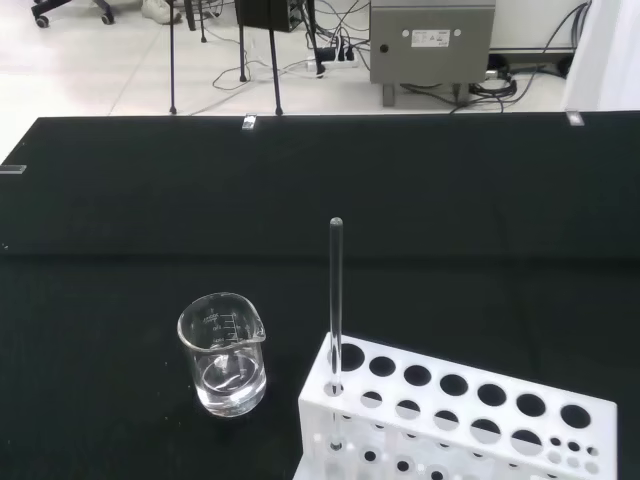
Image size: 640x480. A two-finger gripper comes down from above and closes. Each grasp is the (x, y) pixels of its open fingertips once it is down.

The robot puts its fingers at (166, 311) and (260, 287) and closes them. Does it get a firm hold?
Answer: No

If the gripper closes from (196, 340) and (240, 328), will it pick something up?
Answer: No

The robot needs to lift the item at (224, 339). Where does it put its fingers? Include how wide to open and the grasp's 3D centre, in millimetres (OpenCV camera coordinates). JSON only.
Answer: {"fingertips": [[171, 356], [273, 330]], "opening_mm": 90, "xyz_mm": [-87, 90, 538]}

